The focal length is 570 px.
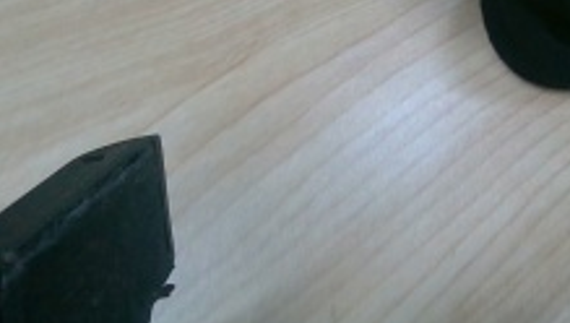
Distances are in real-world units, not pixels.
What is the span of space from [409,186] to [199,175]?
0.169ft

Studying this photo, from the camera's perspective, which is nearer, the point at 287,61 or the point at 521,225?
the point at 521,225

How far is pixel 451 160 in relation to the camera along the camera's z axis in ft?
0.470

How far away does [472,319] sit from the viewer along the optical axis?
123mm

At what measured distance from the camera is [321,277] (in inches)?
5.04

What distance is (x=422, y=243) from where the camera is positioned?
132 millimetres

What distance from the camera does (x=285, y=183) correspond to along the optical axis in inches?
5.53

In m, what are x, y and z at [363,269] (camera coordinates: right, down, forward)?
(0.018, 0.025, 0.129)

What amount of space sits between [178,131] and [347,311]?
2.42 inches

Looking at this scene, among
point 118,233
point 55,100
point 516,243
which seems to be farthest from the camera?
point 55,100

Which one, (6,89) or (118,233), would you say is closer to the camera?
(118,233)

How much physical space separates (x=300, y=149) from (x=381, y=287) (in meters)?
0.041

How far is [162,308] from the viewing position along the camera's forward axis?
0.125 metres

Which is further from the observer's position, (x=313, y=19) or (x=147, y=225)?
(x=313, y=19)

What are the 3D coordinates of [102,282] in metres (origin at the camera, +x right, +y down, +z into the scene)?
(-0.023, 0.015, 0.077)

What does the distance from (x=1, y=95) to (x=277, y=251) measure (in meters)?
0.080

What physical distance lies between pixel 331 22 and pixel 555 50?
69mm

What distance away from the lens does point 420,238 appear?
13.3 centimetres

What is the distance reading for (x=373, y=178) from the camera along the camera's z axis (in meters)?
0.141

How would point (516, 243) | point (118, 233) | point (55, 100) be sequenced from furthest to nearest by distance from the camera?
point (55, 100), point (516, 243), point (118, 233)

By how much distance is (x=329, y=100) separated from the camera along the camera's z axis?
15.3cm

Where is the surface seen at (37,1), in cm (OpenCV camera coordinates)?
(-6.8, -4.5, 17.0)
